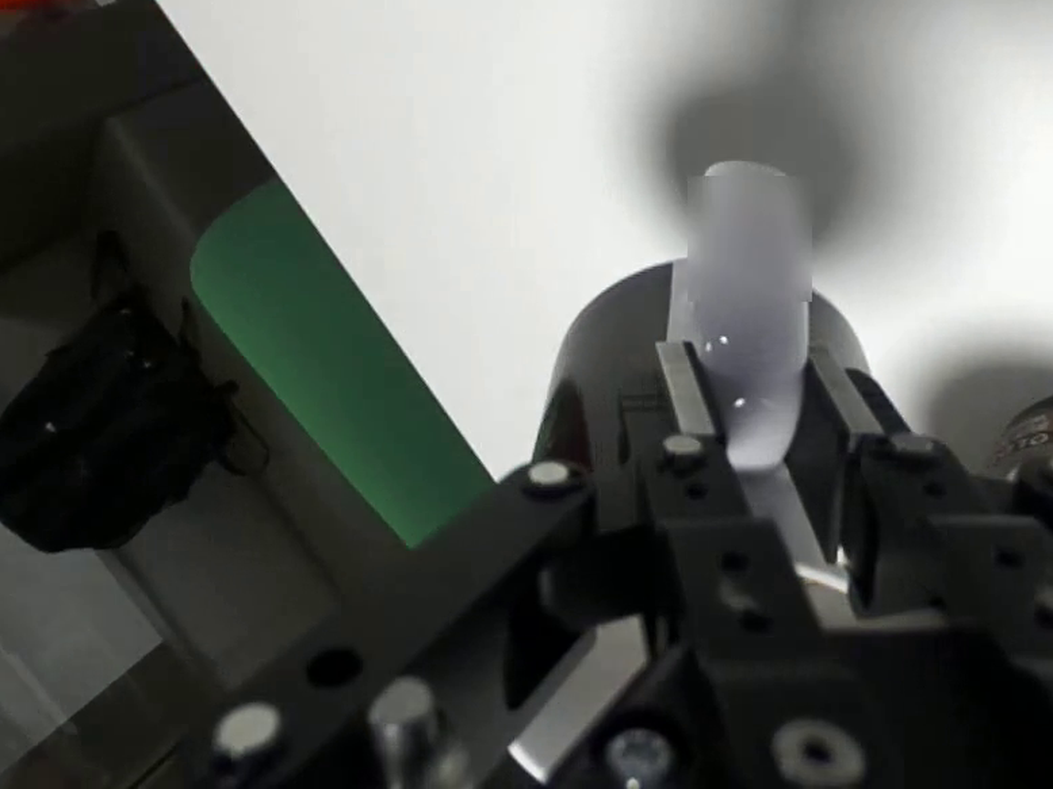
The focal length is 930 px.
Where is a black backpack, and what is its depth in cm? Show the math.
Pixel: (113, 432)
Opposite edges: (52, 351), (157, 511)
Size in pixels = sqrt((157 - 52)^2 + (511 - 351)^2) = 191 px
Physical size: about 36.0 cm
Distance = focal length * physical size / size in pixels = 930 * 36.0 / 191 = 175.3 cm
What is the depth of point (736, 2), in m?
0.311
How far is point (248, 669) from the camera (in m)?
1.844
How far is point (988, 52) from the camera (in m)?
0.270
